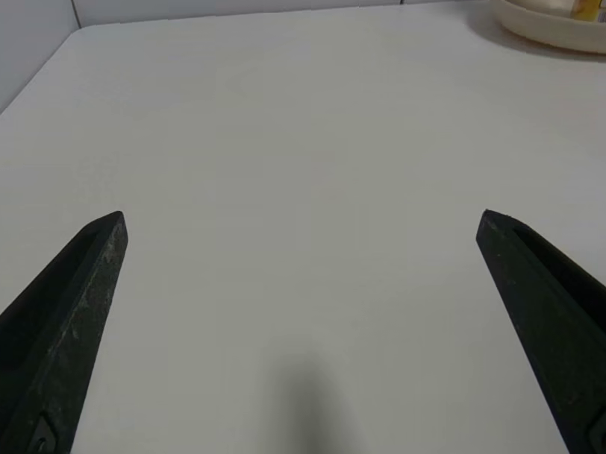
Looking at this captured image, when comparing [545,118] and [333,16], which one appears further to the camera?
[333,16]

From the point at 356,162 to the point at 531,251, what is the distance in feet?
0.812

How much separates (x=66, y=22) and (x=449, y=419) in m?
0.587

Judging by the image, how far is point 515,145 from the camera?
0.360m

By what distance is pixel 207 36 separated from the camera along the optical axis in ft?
1.773

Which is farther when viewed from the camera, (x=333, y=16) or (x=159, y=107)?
(x=333, y=16)

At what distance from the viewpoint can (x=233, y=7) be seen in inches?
23.40

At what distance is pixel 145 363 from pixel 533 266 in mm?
190

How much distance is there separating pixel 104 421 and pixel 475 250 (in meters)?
0.217

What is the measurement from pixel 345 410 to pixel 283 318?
2.25 inches

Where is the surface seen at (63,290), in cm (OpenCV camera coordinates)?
(-4.5, 1.2, 8.7)

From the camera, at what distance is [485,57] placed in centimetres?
46.8

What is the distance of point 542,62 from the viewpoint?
456mm

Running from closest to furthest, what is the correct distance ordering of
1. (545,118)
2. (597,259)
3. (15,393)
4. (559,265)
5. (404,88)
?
(15,393)
(559,265)
(597,259)
(545,118)
(404,88)

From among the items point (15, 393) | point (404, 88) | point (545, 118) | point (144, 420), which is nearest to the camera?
point (15, 393)

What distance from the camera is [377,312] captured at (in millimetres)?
255

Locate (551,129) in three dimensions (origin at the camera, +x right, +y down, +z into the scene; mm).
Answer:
(183, -73, 374)

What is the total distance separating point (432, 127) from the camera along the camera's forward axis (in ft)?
1.249

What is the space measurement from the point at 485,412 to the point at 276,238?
14.4 centimetres

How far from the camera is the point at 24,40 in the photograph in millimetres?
464

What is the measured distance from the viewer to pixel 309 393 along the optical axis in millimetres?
222

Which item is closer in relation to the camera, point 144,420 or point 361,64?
point 144,420

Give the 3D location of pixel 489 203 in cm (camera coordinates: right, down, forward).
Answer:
(11.7, -1.5, 31.6)
